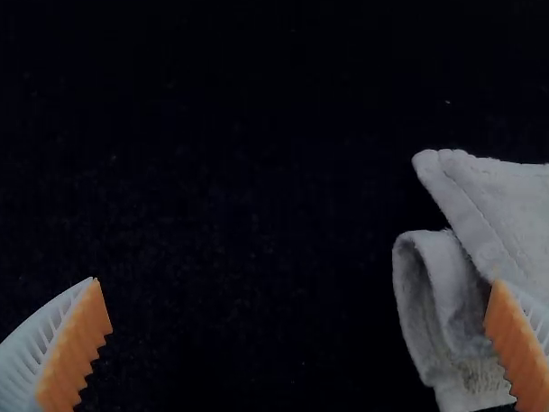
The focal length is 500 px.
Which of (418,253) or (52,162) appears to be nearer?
(418,253)

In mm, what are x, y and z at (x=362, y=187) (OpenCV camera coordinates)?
(40, -9, 221)

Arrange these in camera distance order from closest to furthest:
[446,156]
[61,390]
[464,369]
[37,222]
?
[61,390]
[464,369]
[37,222]
[446,156]

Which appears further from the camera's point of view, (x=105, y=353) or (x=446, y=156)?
(x=446, y=156)

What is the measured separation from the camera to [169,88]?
0.763ft

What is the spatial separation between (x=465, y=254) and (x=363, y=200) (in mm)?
56

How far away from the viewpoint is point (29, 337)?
86 millimetres

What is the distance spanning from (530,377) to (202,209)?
14.8cm

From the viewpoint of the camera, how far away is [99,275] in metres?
0.186

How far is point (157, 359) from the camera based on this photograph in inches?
6.88

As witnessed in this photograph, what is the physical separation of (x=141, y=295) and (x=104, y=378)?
38 millimetres

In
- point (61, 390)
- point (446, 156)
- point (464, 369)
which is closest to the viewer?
point (61, 390)

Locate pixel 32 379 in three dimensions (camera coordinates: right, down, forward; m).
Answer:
(-0.047, 0.033, 0.078)

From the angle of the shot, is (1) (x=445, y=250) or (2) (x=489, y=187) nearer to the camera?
(1) (x=445, y=250)

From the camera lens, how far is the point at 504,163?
0.731 feet

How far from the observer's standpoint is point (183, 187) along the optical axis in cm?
20.9

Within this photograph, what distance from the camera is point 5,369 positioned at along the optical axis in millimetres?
76

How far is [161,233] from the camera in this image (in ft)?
0.650

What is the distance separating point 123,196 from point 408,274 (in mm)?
121

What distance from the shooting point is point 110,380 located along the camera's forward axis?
6.60 inches

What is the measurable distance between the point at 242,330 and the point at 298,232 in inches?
1.90

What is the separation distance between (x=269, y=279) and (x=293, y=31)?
143 millimetres

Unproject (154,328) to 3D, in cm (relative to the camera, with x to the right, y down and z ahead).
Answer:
(-4.6, 4.7, 18.0)
